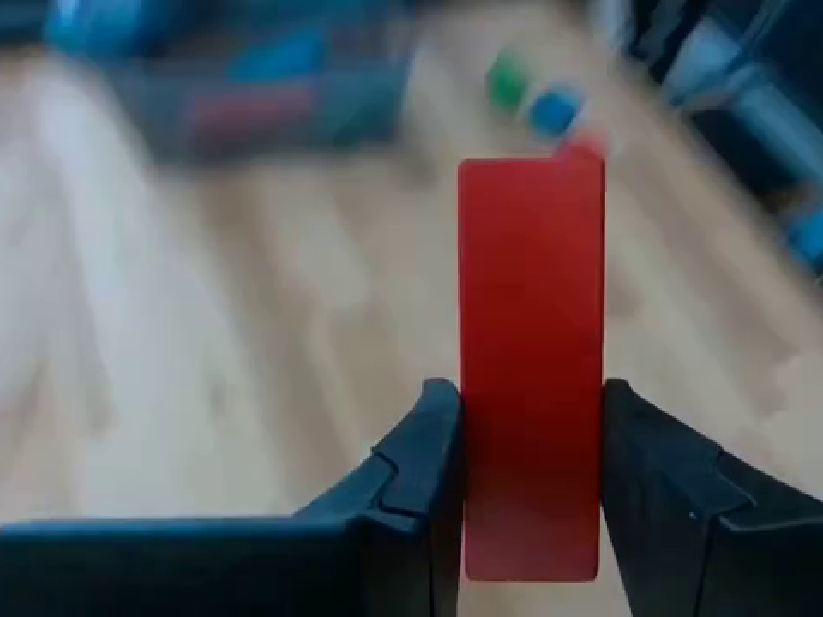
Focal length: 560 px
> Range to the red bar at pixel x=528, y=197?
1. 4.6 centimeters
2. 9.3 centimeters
2
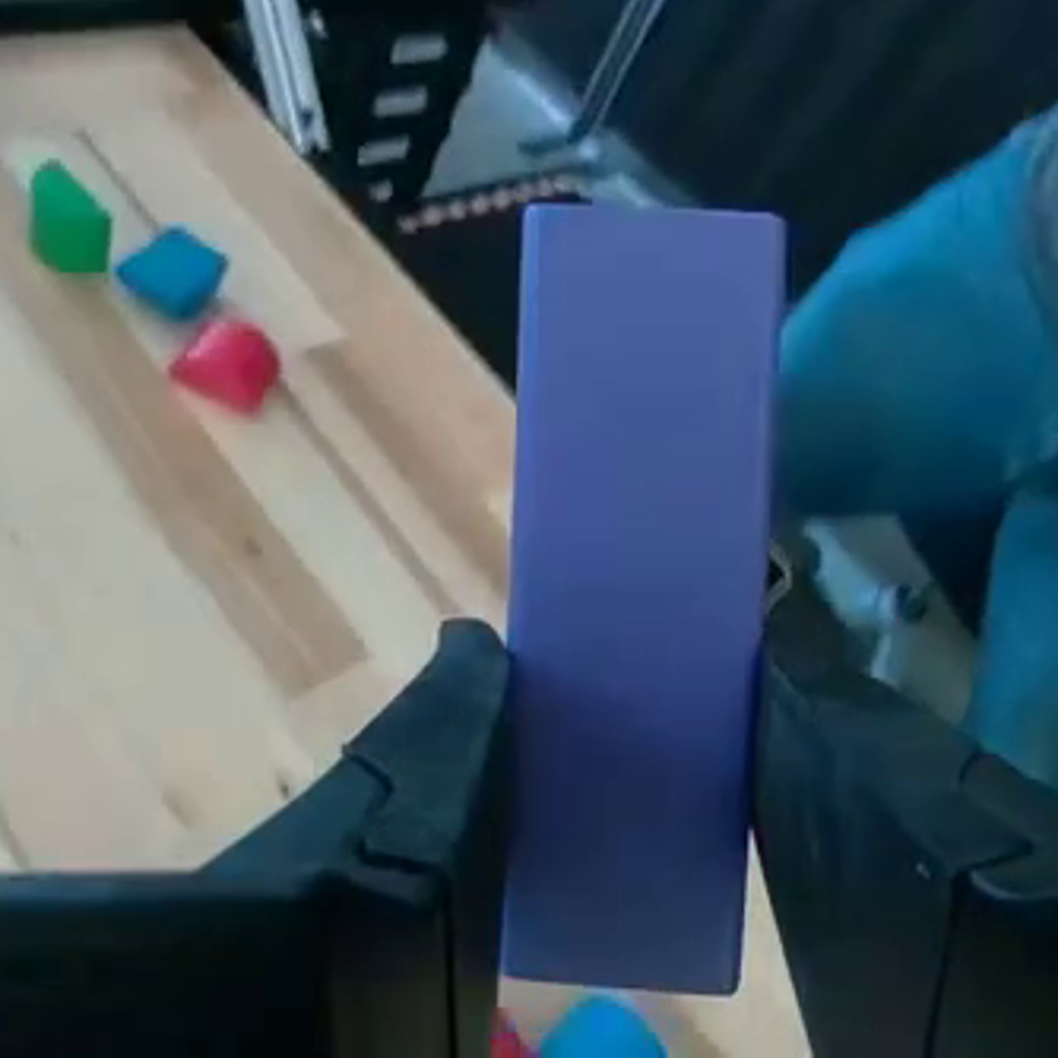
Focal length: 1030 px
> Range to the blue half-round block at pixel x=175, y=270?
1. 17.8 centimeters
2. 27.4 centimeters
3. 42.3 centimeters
3
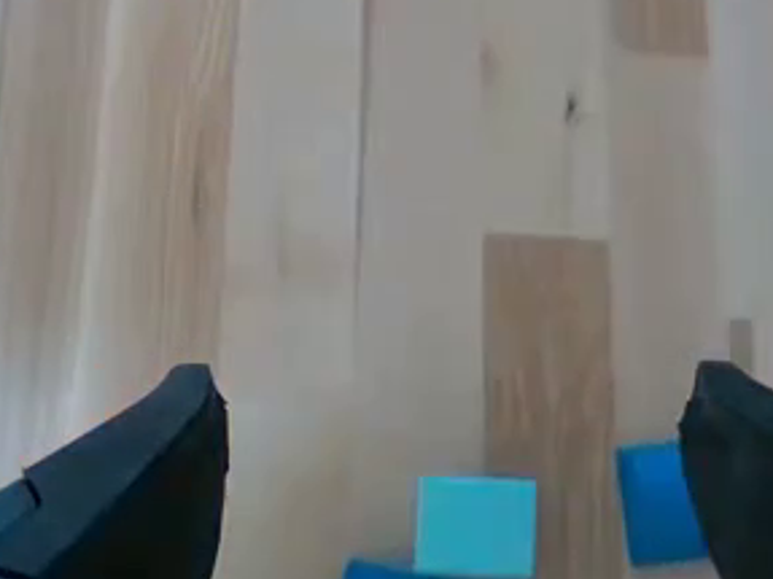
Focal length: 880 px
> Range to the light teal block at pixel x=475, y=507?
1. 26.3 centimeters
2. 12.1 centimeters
1
